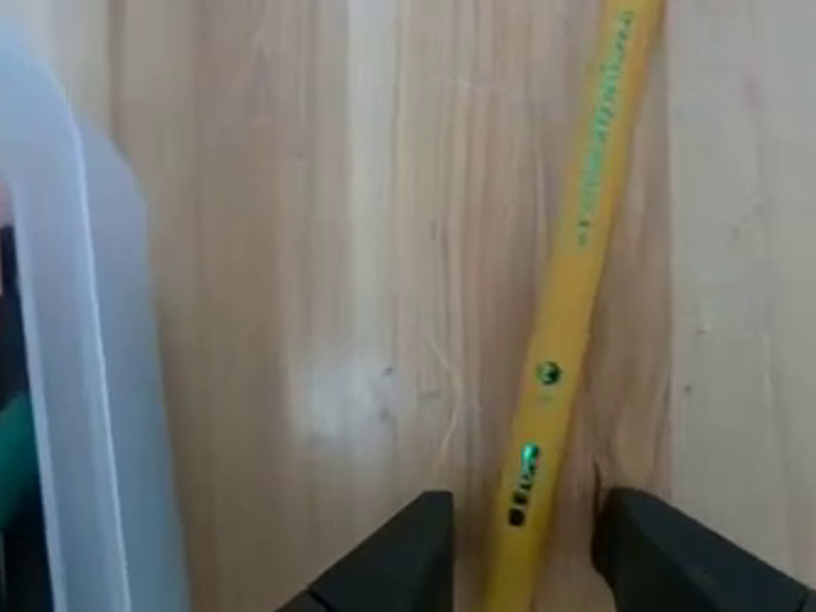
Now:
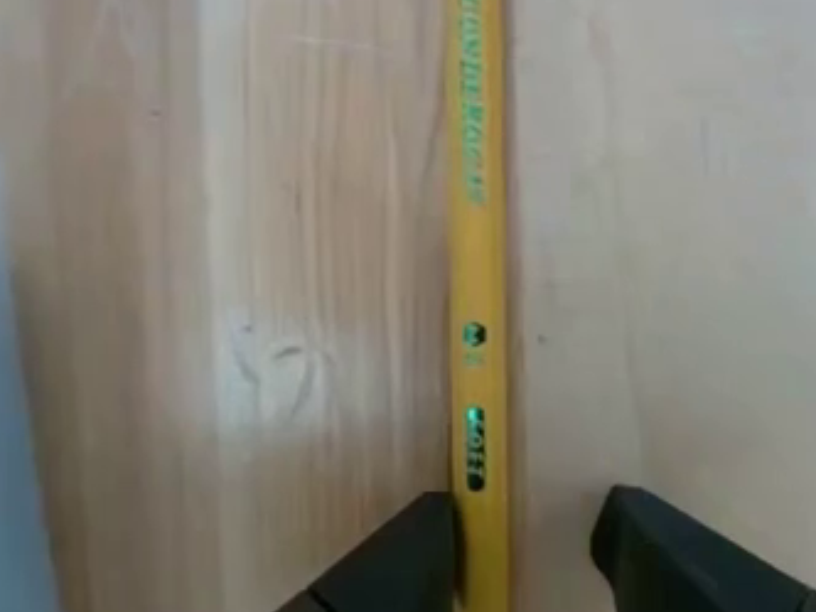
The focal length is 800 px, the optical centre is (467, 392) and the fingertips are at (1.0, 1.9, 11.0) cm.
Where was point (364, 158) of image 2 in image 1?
[512, 202]
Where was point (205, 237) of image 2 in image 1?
[348, 279]
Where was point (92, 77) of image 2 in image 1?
[237, 118]
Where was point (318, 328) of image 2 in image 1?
[458, 372]
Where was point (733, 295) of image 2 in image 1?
out of view
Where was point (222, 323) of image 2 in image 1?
[362, 364]
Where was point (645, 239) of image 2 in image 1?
[792, 287]
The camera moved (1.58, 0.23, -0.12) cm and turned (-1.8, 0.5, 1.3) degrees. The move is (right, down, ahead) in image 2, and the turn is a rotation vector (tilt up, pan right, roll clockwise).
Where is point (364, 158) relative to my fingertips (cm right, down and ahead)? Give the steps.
Same point in image 1: (512, 202)
Lens distortion: small
Without the rotation = (512, 202) rotated by (1.8, -0.5, -1.3) degrees = (501, 174)
Disparity in x = 501 - 364 = 137 px
Pixels from centre = 501 - 467 = 34 px
Depth = (focal length * move right - pixels from centre * move ahead) / disparity = (800 * 1.58 - 34 * (-0.12)) / 137 = (1264 - (-4.08)) / 137 = 1268.08 / 137 = 9.3 cm
Right of the camera = (x - centre x) * depth / focal length = (364 - 467) * 9.3 / 800 = -1.2 cm
Down from the camera = (y - centre y) * depth / focal length = (158 - 392) * 9.3 / 800 = -2.7 cm
Offset = (right, down, depth) - fingertips = (-1.2, -2.7, 9.3) - (1.0, 1.9, 11.0) = (-2.2, -4.6, -1.7) cm
Would the fingertips close on that exact spot? no
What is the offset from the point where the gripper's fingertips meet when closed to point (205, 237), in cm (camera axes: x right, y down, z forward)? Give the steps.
Same point in image 1: (348, 279)
Lens distortion: small
Without the rotation = (348, 279) rotated by (1.8, -0.5, -1.3) degrees = (337, 256)
Disparity in x = 337 - 205 = 132 px
Pixels from centre = 337 - 467 = -130 px
Depth = (focal length * move right - pixels from centre * move ahead) / disparity = (800 * 1.58 - (-130) * (-0.12)) / 132 = (1264 - 15.6) / 132 = 1248.4 / 132 = 9.5 cm
Right of the camera = (x - centre x) * depth / focal length = (205 - 467) * 9.5 / 800 = -3.1 cm
Down from the camera = (y - centre y) * depth / focal length = (237 - 392) * 9.5 / 800 = -1.8 cm
Offset = (right, down, depth) - fingertips = (-3.1, -1.8, 9.5) - (1.0, 1.9, 11.0) = (-4.1, -3.7, -1.5) cm
Would the fingertips close on that exact spot? no
